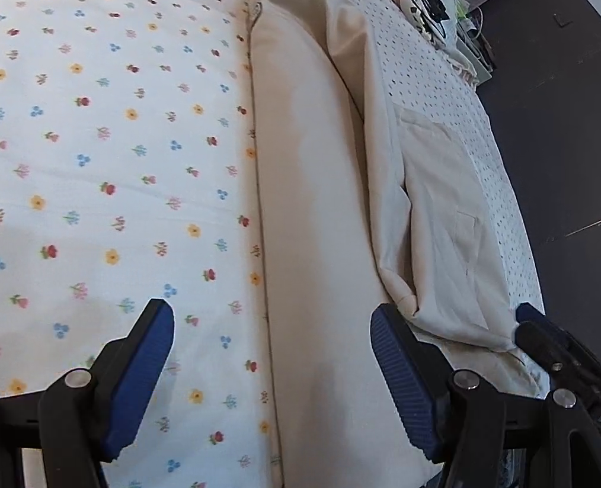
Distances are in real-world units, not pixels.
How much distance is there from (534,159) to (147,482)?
1.77 meters

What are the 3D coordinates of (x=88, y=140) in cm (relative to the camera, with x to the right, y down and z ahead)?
(-11.3, -5.4, 16.6)

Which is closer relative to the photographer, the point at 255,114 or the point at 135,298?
the point at 135,298

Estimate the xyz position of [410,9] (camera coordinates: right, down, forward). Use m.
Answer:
(0.248, -0.491, 0.642)

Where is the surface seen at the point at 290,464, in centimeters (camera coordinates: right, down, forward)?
(-0.3, 12.2, 17.6)

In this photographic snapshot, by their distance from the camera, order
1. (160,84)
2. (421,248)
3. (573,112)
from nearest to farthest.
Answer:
1. (160,84)
2. (421,248)
3. (573,112)

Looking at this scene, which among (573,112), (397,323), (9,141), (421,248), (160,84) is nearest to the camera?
(397,323)

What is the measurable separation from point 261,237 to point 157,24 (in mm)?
177

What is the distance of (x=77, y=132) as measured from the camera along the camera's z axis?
0.531 ft

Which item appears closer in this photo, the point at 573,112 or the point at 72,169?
the point at 72,169

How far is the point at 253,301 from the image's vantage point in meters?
0.21

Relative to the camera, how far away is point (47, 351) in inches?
4.92

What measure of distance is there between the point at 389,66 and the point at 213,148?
1.240 feet

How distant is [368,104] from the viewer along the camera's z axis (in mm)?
244

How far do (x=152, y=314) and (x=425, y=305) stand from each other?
17.5 centimetres

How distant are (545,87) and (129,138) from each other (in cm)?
184.4

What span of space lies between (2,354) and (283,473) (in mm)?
162

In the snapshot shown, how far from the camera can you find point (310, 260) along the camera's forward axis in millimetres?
199

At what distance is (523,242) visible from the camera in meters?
0.71

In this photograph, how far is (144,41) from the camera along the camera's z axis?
20.8 centimetres

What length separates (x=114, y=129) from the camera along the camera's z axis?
0.18m

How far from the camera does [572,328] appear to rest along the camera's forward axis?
1.20m

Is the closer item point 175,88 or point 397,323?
point 397,323
